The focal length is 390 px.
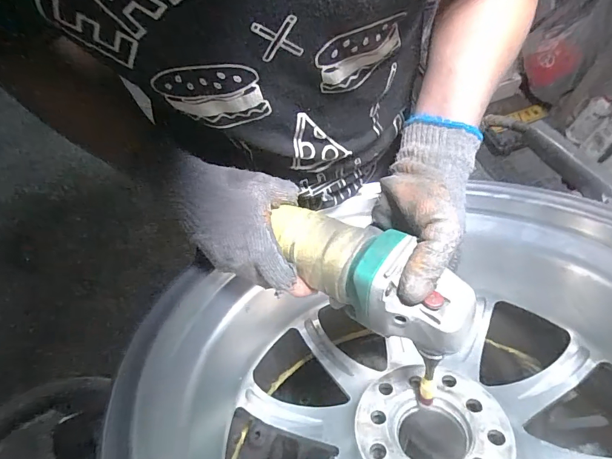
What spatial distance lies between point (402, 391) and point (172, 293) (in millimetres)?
256

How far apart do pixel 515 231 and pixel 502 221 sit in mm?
19

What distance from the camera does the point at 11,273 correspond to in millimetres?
1256

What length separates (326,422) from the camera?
1.394 ft

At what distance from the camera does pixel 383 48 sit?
0.300m

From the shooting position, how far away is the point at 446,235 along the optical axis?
0.293 meters

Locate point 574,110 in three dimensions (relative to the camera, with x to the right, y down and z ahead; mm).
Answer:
(955, -422, 1369)

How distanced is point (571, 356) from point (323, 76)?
39.4 cm

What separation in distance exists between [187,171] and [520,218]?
371 mm

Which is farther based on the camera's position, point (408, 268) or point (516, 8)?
point (516, 8)

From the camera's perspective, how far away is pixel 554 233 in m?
0.424

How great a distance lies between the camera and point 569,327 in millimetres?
414

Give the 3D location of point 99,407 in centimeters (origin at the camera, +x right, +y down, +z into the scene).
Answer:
(-44.0, 37.7, 84.8)

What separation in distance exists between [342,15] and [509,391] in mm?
405

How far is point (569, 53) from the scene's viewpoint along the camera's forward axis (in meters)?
1.271

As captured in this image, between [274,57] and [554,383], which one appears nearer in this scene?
[274,57]

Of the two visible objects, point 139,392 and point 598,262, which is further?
point 598,262

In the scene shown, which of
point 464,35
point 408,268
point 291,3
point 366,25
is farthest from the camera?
point 464,35

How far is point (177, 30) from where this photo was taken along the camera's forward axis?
24.2cm

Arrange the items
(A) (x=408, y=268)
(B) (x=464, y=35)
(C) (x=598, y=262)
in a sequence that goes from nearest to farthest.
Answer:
(A) (x=408, y=268) → (B) (x=464, y=35) → (C) (x=598, y=262)

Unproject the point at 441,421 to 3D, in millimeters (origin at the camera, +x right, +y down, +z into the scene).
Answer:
(279, 393, 814)

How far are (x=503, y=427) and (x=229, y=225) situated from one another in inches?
12.37

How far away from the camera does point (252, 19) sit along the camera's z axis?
244 millimetres
